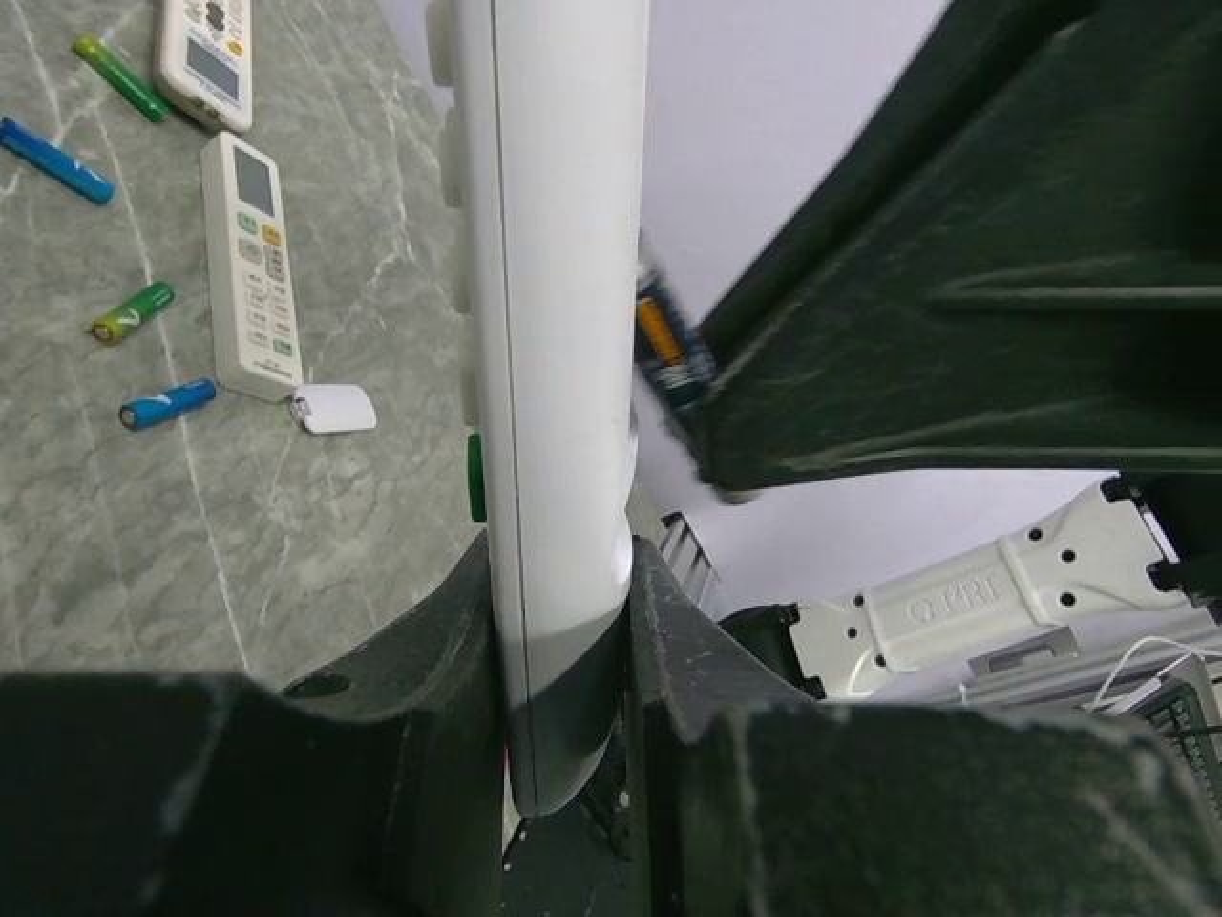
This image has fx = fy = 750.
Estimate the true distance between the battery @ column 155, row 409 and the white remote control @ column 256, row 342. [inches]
It's about 2.5 in.
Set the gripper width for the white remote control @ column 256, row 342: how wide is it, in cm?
Approximately 3.9 cm.
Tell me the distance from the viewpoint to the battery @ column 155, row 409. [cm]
30.1 cm.
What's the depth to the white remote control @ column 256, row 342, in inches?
13.8 in, roughly.
